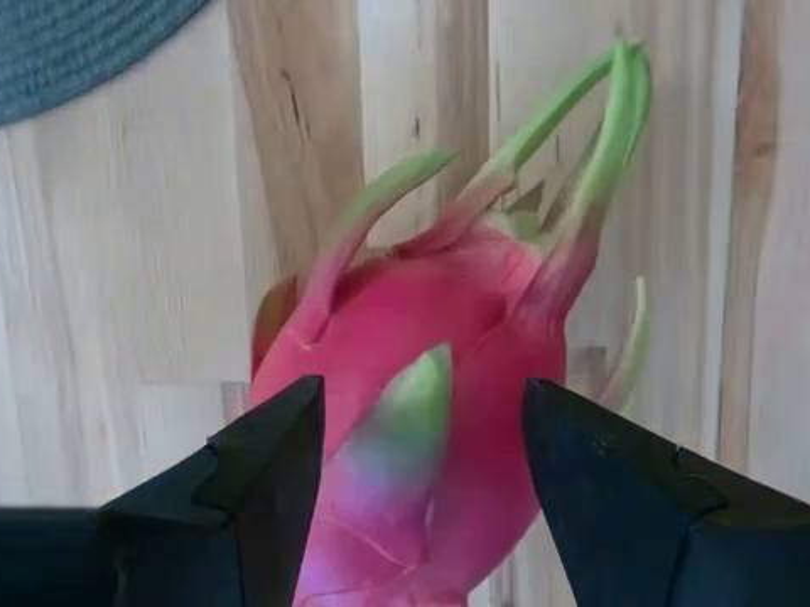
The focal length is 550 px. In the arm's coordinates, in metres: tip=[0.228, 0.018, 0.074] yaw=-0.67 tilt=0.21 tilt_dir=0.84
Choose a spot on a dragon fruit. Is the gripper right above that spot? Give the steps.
Dragon fruit: pixel (422, 322)
Going straight down, the gripper lands at: (431, 395)
Error right in the picture ~ -0.001 m
Error up in the picture ~ 0.013 m
Picture right, in the arm's axes = (cos(yaw), sin(yaw)) = (cos(-0.67), sin(-0.67)) = (0.784, -0.621)
Picture up, in the arm's axes = (-sin(yaw), cos(yaw)) = (0.621, 0.784)
Move = error right * picture right + error up * picture up = -0.001 * (0.784, -0.621) + 0.013 * (0.621, 0.784) = (0.007, 0.011) m
Target = tip + move = (0.228, 0.018) + (0.007, 0.011) = (0.235, 0.029) m
Length of the move = sqrt(0.007**2 + 0.011**2) = 0.013 m
Lined up (within 0.02 m)? 0.013 < 0.02, so yes
